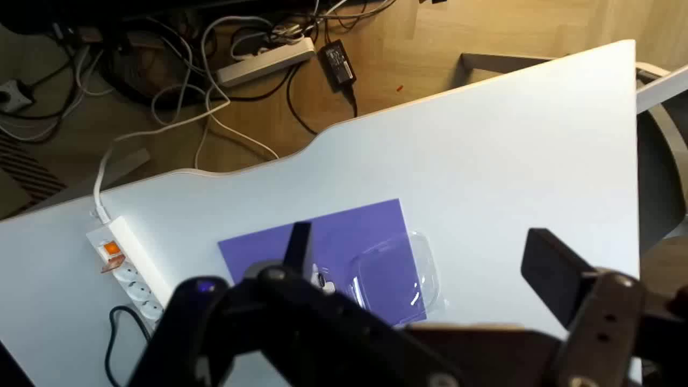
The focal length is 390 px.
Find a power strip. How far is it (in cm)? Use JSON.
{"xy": [290, 54], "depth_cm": 121.1}
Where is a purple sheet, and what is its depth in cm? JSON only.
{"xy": [347, 231], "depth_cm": 68.6}
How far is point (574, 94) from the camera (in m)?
0.61
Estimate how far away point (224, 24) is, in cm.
122.3
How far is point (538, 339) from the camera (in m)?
0.09
